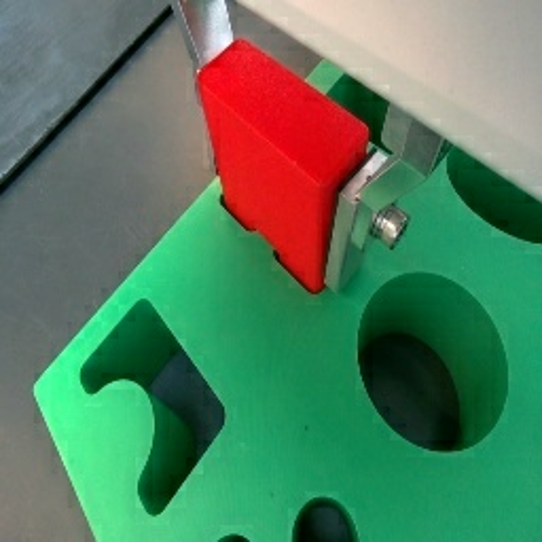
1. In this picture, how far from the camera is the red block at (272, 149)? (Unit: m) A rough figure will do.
0.11 m.
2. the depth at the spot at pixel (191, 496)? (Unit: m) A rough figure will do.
Maybe 0.12 m.
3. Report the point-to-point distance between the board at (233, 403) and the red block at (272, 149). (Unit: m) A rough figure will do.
That's roughly 0.07 m.
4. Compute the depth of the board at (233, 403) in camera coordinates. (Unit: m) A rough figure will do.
Around 0.13 m.
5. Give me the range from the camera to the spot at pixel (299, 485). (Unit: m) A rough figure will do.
0.11 m.
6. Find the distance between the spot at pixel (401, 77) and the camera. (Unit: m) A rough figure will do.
About 0.07 m from the camera.
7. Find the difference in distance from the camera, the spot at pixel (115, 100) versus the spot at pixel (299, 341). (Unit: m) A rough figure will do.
The gap is 0.17 m.
